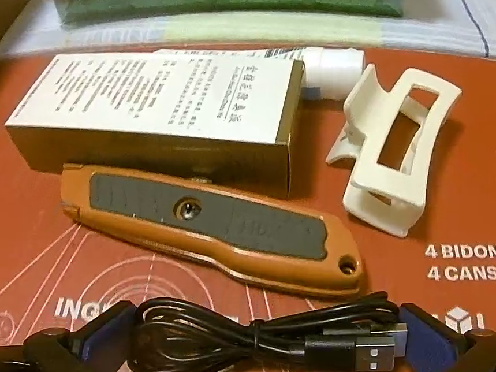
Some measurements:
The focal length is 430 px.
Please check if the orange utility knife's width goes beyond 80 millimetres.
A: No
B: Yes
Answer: A
